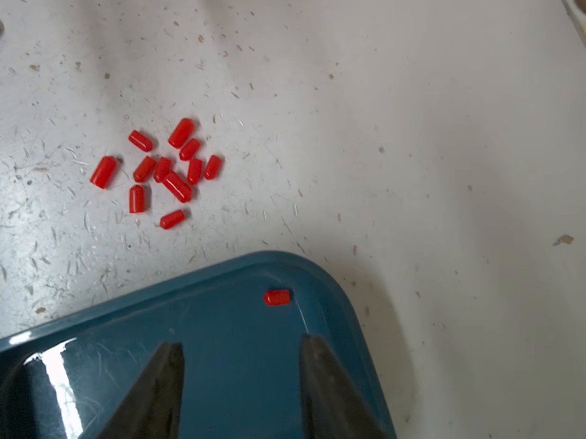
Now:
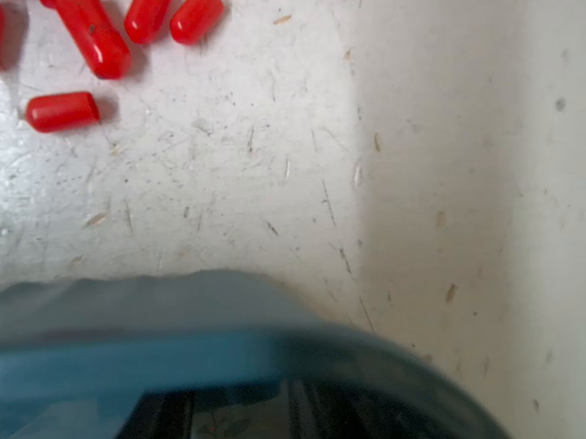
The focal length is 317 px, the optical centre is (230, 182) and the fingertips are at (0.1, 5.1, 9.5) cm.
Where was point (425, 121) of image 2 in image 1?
[319, 177]
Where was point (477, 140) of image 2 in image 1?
[345, 177]
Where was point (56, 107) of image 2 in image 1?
[170, 218]
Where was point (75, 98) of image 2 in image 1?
[176, 213]
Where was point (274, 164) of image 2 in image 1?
[258, 215]
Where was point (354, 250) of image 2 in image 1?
[303, 241]
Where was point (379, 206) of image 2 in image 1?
[309, 220]
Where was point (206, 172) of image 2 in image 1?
[231, 227]
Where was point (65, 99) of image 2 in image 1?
[172, 214]
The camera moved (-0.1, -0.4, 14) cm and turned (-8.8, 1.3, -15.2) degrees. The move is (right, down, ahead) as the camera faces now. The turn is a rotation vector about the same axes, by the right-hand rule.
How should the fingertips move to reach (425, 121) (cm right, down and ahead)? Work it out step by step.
In image 1: (319, 177)
Lens distortion: small
Corrected for the turn = (319, 177) rotated by (8.8, -1.3, 15.2) degrees = (317, 151)
Disparity in x = 317 - 425 = -108 px
Pixels from centre = 317 - 230 = 87 px
Depth = (focal length * move right - pixels from centre * move ahead) / disparity = (317 * (-0.1) - 87 * 14) / (-108) = (-31.7 - 1218) / (-108) = -1249.7 / (-108) = 11.6 cm
Right of the camera = (x - centre x) * depth / focal length = (425 - 230) * 11.6 / 317 = 7.1 cm
Down from the camera = (y - centre y) * depth / focal length = (121 - 182) * 11.6 / 317 = -2.2 cm
Offset = (right, down, depth) - fingertips = (7.1, -2.2, 11.6) - (0.1, 5.1, 9.5) = (7.0, -7.3, 2.1) cm
Between the fingers? no
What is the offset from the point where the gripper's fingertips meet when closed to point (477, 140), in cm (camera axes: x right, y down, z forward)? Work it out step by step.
In image 1: (345, 177)
Lens distortion: small
Corrected for the turn = (345, 177) rotated by (8.8, -1.3, 15.2) degrees = (341, 158)
Disparity in x = 341 - 477 = -136 px
Pixels from centre = 341 - 230 = 111 px
Depth = (focal length * move right - pixels from centre * move ahead) / disparity = (317 * (-0.1) - 111 * 14) / (-136) = (-31.7 - 1554) / (-136) = -1585.7 / (-136) = 11.7 cm
Right of the camera = (x - centre x) * depth / focal length = (477 - 230) * 11.7 / 317 = 9.1 cm
Down from the camera = (y - centre y) * depth / focal length = (140 - 182) * 11.7 / 317 = -1.6 cm
Offset = (right, down, depth) - fingertips = (9.1, -1.6, 11.7) - (0.1, 5.1, 9.5) = (9.0, -6.7, 2.2) cm
Between the fingers? no
